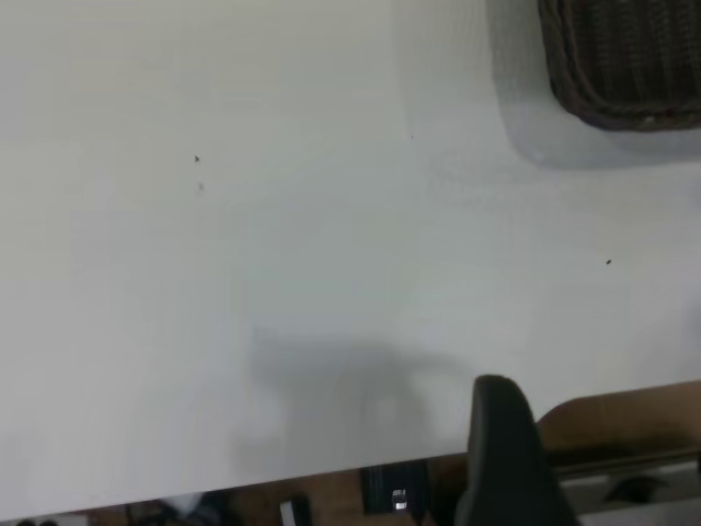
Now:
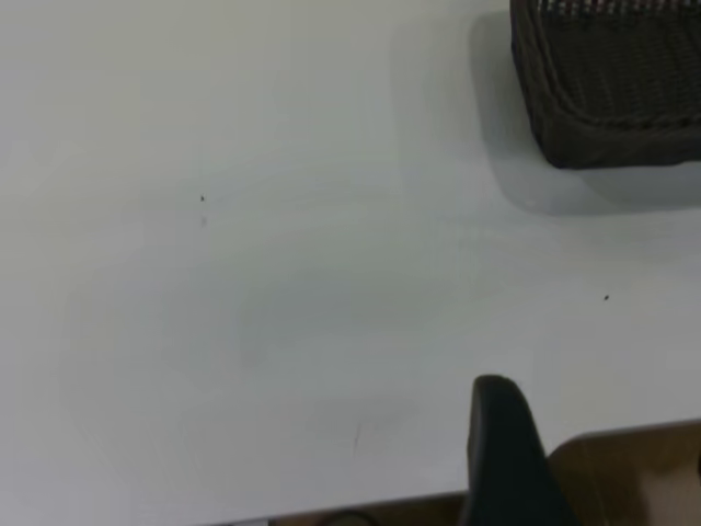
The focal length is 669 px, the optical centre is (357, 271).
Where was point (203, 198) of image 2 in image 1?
[196, 157]
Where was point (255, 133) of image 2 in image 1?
[246, 74]
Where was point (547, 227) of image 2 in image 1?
[554, 183]
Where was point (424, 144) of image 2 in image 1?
[429, 84]
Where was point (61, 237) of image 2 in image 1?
[56, 204]
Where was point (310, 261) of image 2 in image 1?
[312, 227]
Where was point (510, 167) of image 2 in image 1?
[521, 112]
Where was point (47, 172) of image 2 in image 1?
[29, 128]
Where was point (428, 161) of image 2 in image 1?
[433, 107]
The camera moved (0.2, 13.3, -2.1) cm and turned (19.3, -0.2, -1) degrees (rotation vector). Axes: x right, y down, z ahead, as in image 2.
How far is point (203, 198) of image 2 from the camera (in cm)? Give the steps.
In image 1: (196, 157)
Lens distortion: small
With the camera's turn undone = (196, 157) rotated by (-19.3, 0.2, 1) degrees = (199, 382)
Parallax in y = 382 - 198 = 184 px
Pixels from centre = 382 - 271 = 111 px
Depth = (focal length * move down - pixels from centre * move ahead) / parallax = (669 * 13.3 - 111 * (-2.1)) / 184 = (8897.7 - (-233.1)) / 184 = 9130.8 / 184 = 49.6 cm
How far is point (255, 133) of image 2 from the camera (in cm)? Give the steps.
In image 1: (246, 74)
Lens distortion: small
With the camera's turn undone = (246, 74) rotated by (-19.3, 0.2, 1) degrees = (254, 303)
Parallax in y = 303 - 133 = 170 px
Pixels from centre = 303 - 271 = 32 px
Depth = (focal length * move down - pixels from centre * move ahead) / parallax = (669 * 13.3 - 32 * (-2.1)) / 170 = (8897.7 - (-67.2)) / 170 = 8964.9 / 170 = 52.7 cm
